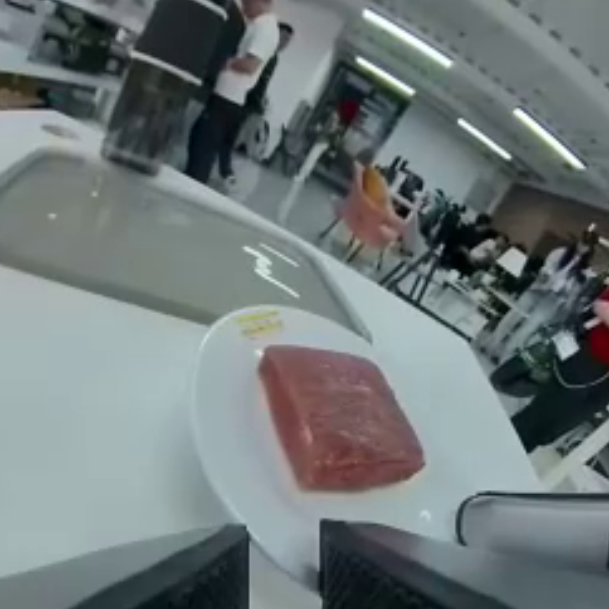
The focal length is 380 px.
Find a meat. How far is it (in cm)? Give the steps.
Location: (340, 419)
Endpoints: (319, 351), (365, 490)
Size in the image = √((365 - 319)² + (490 - 351)²) = 146 px
True size ≈ 5.8 cm
Depth = focal length · true size / size in the image = 380 · 5.8 / 146 = 15.1 cm
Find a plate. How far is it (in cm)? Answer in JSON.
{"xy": [227, 424], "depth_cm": 13.2}
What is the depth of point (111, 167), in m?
0.426
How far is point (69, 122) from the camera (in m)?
0.511
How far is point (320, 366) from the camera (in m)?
0.155
